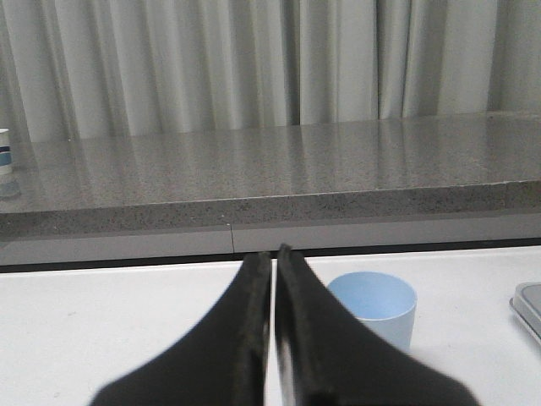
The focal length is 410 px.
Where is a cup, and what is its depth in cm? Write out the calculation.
Location: (378, 298)
Edges: (346, 274), (412, 323)
Size in the image = sqrt((412 - 346)^2 + (323 - 274)^2) = 82 px
Real size ≈ 7.4 cm
Distance = focal length * real size / size in the image = 410 * 7.4 / 82 = 37.0 cm
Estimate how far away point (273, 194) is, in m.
0.580
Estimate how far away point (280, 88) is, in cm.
115.3
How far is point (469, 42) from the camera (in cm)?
112.0
